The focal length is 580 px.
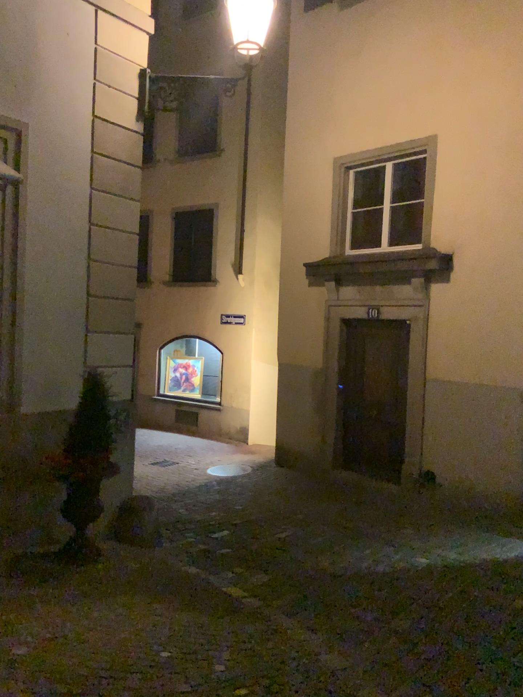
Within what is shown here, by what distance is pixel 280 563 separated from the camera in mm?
4863

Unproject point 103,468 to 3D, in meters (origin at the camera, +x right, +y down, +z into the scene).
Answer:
(-1.24, 1.01, 4.60)

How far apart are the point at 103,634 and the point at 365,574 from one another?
87.9 inches

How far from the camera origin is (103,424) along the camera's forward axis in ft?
15.1

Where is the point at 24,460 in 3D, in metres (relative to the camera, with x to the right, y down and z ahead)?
(-1.85, 0.94, 4.56)

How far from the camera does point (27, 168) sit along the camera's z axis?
4.95 meters

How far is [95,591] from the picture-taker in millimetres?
3896

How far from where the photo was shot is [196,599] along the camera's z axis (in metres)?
4.00

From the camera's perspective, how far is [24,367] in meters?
4.74

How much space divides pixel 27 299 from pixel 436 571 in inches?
157

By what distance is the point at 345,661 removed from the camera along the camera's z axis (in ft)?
10.8

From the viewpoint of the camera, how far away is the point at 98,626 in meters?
3.38

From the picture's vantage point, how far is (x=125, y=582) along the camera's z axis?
13.5 feet

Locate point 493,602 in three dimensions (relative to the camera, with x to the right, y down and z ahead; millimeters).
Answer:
(1662, 1865, 4148)

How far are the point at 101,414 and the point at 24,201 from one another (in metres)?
1.80
